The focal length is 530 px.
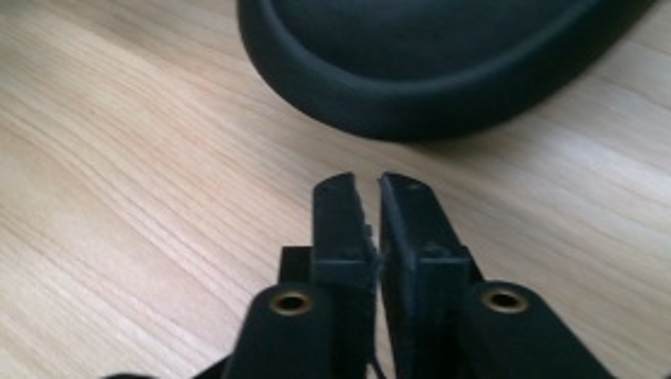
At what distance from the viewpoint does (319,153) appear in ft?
0.480

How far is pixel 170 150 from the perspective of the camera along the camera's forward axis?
154 mm

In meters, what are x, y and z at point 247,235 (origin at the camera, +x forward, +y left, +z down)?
(0.145, 0.024, 0.013)

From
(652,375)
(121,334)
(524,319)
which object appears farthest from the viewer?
(121,334)

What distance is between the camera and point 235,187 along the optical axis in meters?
0.148

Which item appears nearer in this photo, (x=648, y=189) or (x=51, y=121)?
(x=648, y=189)

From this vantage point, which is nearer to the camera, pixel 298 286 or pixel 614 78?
pixel 298 286

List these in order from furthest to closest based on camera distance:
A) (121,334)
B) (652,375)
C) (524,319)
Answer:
(121,334)
(652,375)
(524,319)

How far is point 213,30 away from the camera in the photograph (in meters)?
0.160

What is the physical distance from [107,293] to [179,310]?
0.075 ft

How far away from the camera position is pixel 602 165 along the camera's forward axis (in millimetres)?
133

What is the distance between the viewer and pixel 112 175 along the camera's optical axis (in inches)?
6.11

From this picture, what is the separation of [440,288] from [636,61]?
10.2cm

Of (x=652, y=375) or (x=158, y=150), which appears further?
(x=158, y=150)

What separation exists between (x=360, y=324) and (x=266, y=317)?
1.5 centimetres

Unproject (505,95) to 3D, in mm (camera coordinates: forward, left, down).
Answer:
(118, -38, -21)

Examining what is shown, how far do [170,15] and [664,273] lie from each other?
0.155 m

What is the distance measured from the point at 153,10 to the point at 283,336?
0.138m

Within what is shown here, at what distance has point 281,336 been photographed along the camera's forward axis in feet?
0.204

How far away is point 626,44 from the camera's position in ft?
0.454

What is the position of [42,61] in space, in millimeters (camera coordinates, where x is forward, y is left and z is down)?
(168, 96, -42)

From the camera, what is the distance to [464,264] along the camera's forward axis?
0.072 meters

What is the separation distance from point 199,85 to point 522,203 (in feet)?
0.321
